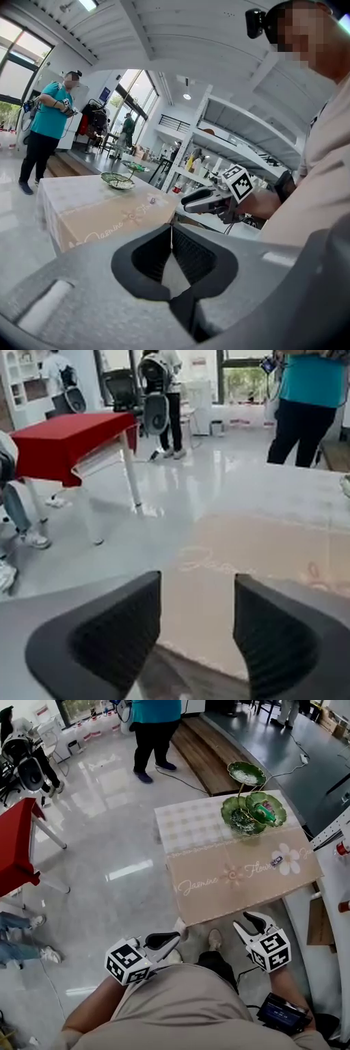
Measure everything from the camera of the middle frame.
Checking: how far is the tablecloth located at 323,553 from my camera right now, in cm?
36.9 cm
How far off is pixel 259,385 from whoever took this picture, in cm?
291.6 cm
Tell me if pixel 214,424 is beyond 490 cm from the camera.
No
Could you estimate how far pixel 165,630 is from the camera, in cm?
31.9 cm
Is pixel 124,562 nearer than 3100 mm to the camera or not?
Yes
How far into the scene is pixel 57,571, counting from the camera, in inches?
57.7 in
